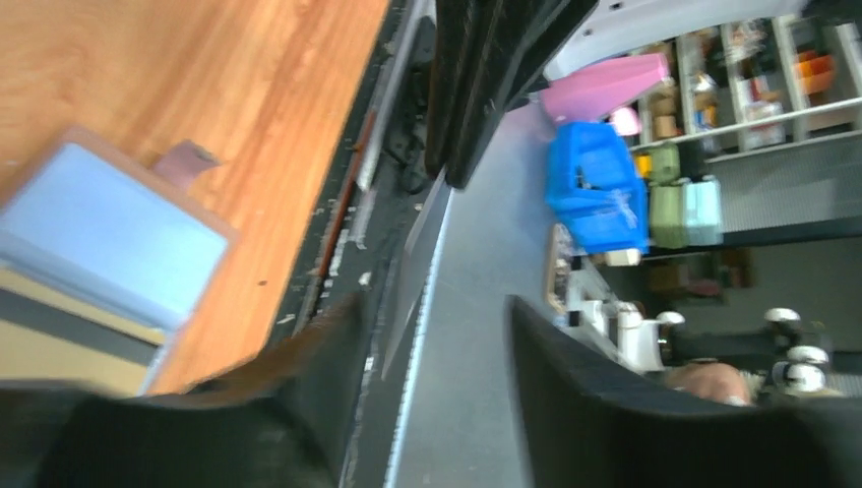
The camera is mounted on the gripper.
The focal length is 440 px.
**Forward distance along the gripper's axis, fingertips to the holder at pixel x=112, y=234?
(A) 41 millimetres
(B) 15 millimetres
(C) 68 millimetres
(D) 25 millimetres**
(C) 68 millimetres

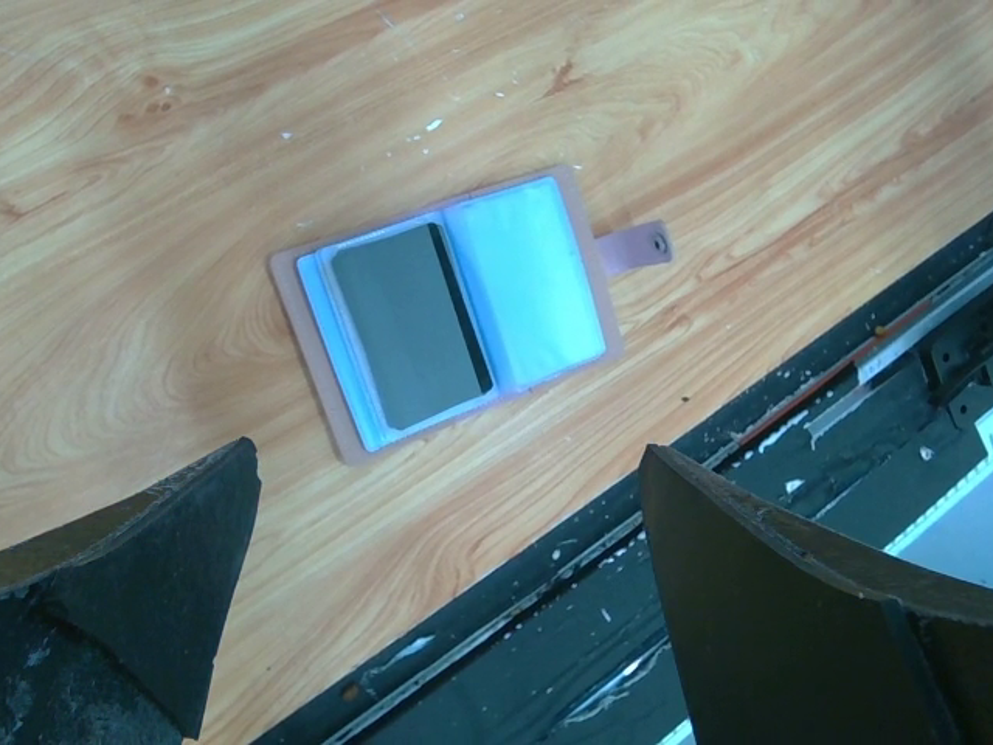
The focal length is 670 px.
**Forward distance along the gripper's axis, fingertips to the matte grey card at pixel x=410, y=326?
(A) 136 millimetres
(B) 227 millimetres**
(A) 136 millimetres

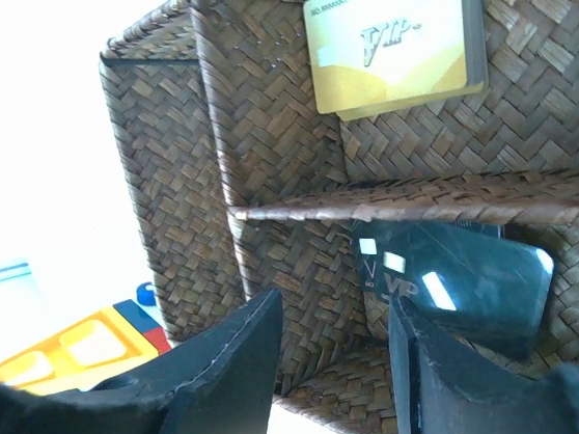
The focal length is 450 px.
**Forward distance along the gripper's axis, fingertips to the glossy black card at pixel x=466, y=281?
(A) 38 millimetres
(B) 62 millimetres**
(A) 38 millimetres

